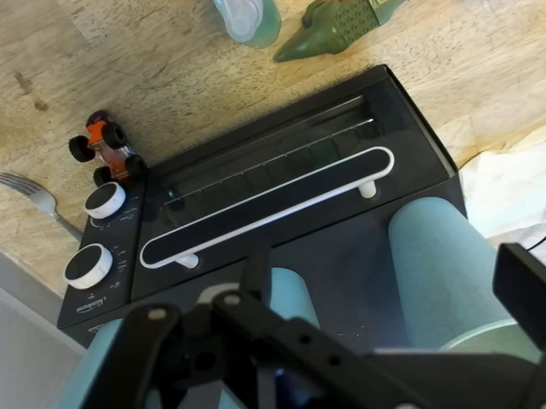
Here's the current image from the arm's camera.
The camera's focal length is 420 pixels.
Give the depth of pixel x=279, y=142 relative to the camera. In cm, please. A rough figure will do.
Close to 43 cm.
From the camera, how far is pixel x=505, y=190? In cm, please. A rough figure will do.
It's about 55 cm away.
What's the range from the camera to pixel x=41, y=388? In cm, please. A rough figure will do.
Roughly 176 cm from the viewpoint.
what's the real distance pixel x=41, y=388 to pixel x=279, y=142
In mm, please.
That's roughly 1821 mm.
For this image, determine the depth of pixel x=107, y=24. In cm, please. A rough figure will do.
I'd say 42 cm.
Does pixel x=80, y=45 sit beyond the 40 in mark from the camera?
no
